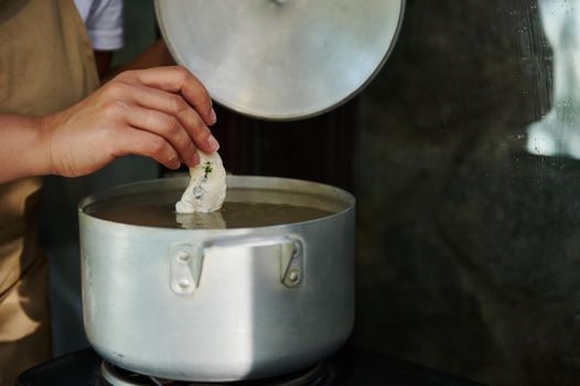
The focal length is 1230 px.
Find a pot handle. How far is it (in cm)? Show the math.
Position in the image: (196, 254)
Opposite edges: (170, 266), (303, 254)
Span in pixels = sqrt((303 - 170)**2 + (266 - 254)**2) = 134 px
Physical span ~ 11.0 cm
Depth = focal length * physical span / span in pixels = 1230 * 11.0 / 134 = 101.0 cm
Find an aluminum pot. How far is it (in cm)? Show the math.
Position in the image: (221, 287)
Opposite edges: (84, 298), (353, 276)
Span in pixels = sqrt((353 - 84)**2 + (298 - 276)**2) = 270 px
Physical span ~ 22.5 cm
Depth = focal length * physical span / span in pixels = 1230 * 22.5 / 270 = 102.5 cm
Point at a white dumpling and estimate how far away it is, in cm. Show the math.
Position in the image: (204, 185)
Opposite edges: (193, 212), (217, 153)
Span in pixels = sqrt((217 - 193)**2 + (212 - 153)**2) = 64 px
Physical span ~ 6.0 cm
Depth = focal length * physical span / span in pixels = 1230 * 6.0 / 64 = 115.3 cm
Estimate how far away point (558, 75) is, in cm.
127.0
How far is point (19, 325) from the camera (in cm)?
141.4
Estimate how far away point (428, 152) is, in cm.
140.5
